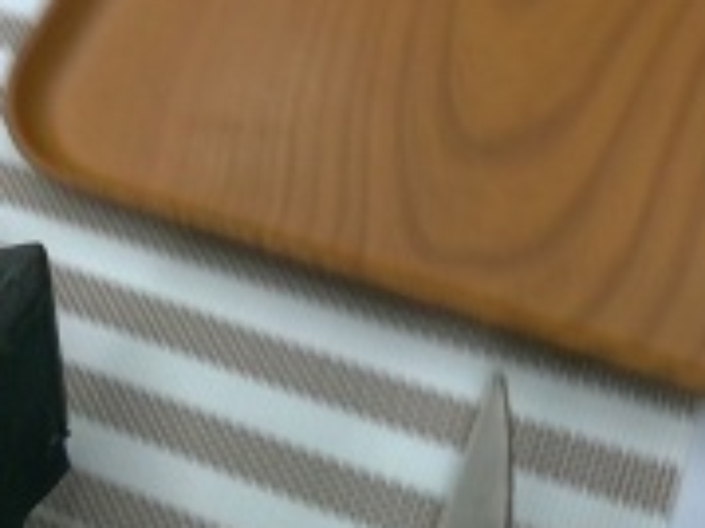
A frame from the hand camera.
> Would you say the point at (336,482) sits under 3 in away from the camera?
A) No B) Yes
A
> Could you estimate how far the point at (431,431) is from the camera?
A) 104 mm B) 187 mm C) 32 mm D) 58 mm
B
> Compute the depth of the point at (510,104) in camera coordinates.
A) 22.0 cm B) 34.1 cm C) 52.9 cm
A
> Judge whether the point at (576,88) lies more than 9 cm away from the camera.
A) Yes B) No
A
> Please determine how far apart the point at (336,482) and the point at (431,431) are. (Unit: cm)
2.4 cm
